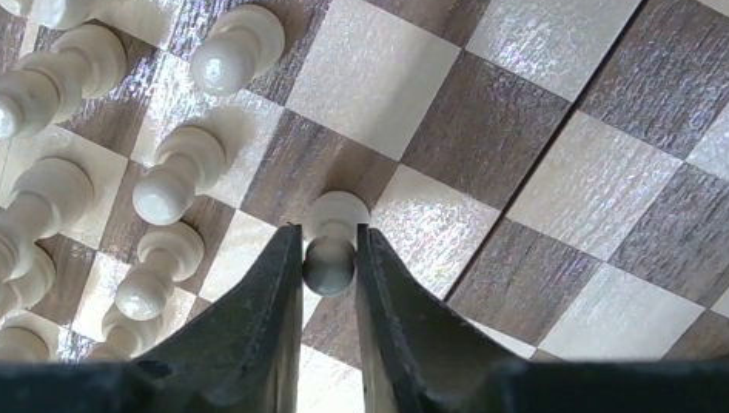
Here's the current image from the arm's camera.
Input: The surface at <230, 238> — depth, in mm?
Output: roughly 172 millimetres
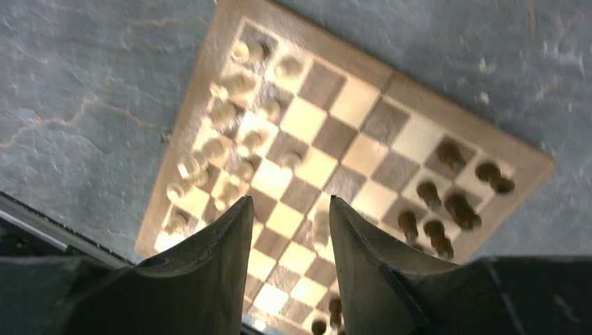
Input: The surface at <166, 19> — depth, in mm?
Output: roughly 263 millimetres
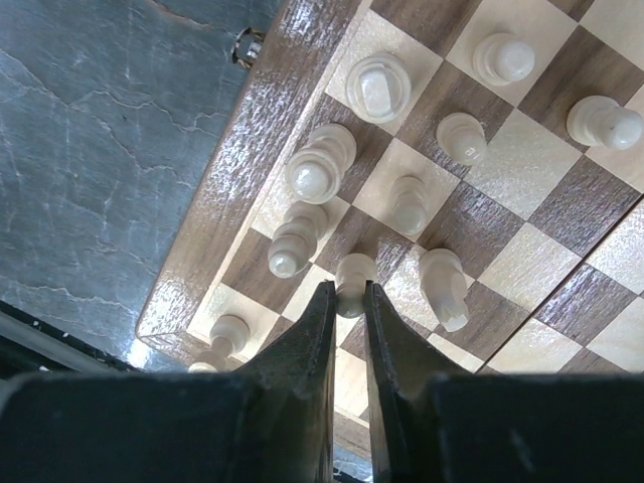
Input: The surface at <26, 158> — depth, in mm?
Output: roughly 212 millimetres
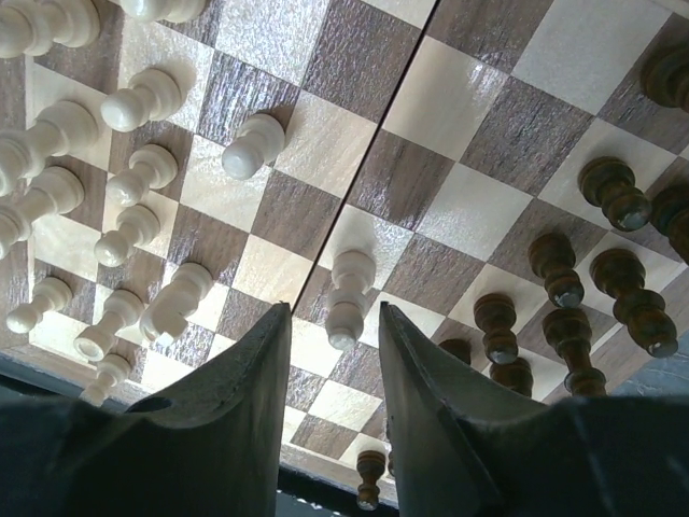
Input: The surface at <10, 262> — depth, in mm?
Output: roughly 214 millimetres
